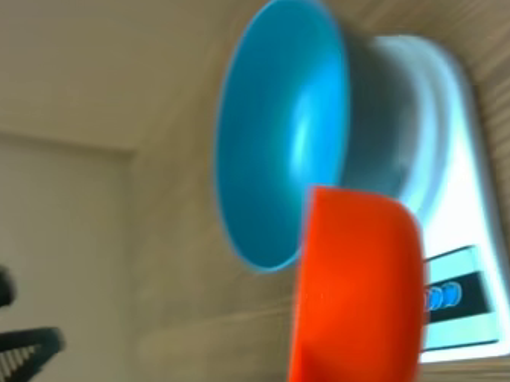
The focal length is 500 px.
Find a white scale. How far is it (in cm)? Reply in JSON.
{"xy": [475, 327], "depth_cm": 27.5}
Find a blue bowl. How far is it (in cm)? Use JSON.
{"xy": [282, 125], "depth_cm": 37.8}
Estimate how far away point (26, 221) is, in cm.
90.2
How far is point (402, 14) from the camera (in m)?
0.351
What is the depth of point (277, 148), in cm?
38.3
